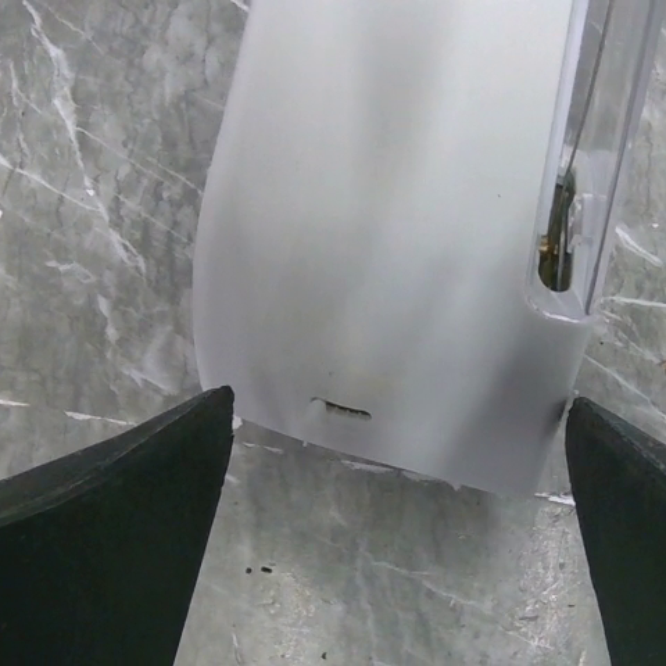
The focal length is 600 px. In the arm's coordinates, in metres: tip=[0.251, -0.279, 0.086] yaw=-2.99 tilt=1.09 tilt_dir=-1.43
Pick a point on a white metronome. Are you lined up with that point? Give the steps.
White metronome: pixel (430, 117)
Where the gripper would land if it went straight down: (398, 406)
Offset right in the image ≈ 0.006 m
Offset up in the image ≈ 0.051 m
Image right, in the arm's axes = (cos(yaw), sin(yaw)) = (cos(-2.99), sin(-2.99)) = (-0.989, -0.151)
Image up, in the arm's axes = (-sin(yaw), cos(yaw)) = (0.151, -0.989)
Move = offset right · image right + offset up · image up = 0.006 · (-0.989, -0.151) + 0.051 · (0.151, -0.989) = (0.002, -0.051) m
New position = tip + move = (0.251, -0.279) + (0.002, -0.051) = (0.253, -0.330) m
Length of the move = √(0.002² + (-0.051)²) = 0.051 m
Lined up (within 0.02 m)? 0.051 ≥ 0.02, so no
